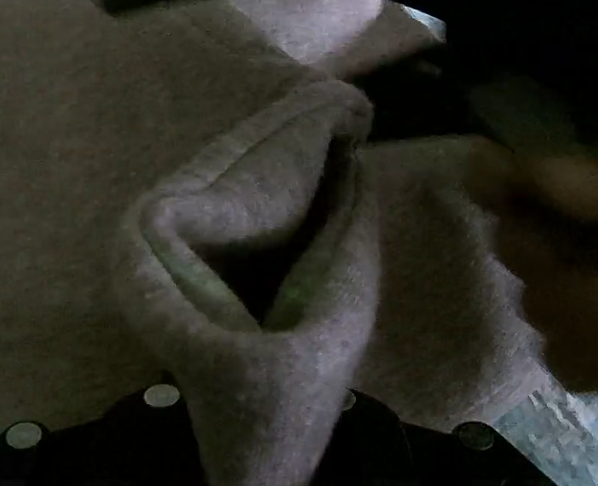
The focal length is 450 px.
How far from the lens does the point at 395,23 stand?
270mm

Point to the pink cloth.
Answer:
(55, 112)

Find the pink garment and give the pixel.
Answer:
[84,156]

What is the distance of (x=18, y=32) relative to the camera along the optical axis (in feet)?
0.422

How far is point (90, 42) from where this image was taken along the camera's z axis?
0.136 m

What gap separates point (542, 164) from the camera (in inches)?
3.61

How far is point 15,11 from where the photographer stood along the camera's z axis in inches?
5.24
